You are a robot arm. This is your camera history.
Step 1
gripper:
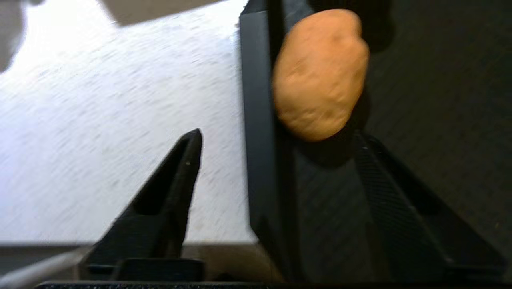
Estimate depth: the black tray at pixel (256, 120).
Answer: That's 8.3 inches.
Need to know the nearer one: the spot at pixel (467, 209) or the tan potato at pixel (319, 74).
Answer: The tan potato at pixel (319, 74) is in front.
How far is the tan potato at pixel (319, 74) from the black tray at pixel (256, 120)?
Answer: It comes to 2.6 inches.
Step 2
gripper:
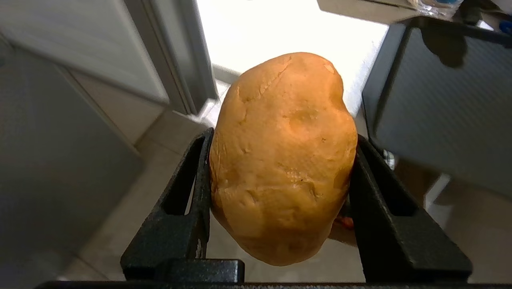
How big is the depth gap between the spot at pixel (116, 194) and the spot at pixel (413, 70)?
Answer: By about 29.3 inches.
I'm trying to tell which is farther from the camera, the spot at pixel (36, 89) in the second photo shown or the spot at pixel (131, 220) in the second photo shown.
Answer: My answer is the spot at pixel (131, 220) in the second photo shown.
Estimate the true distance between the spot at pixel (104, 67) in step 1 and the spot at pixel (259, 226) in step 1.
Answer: Looks like 9.0 inches.
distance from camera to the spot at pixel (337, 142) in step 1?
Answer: Somewhere near 8.6 inches.
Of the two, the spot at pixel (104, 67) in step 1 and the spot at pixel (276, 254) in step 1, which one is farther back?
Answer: The spot at pixel (104, 67) in step 1, I'd say.
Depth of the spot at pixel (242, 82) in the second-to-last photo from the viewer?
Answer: 8.5 inches, roughly.
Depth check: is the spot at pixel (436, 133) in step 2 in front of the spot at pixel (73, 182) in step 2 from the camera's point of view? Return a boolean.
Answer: true
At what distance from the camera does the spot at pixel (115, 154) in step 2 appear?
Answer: About 41.7 inches from the camera.
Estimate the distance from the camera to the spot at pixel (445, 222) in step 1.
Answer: Depth: 2.9 inches.
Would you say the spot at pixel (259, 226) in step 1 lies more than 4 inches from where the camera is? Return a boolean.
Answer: true
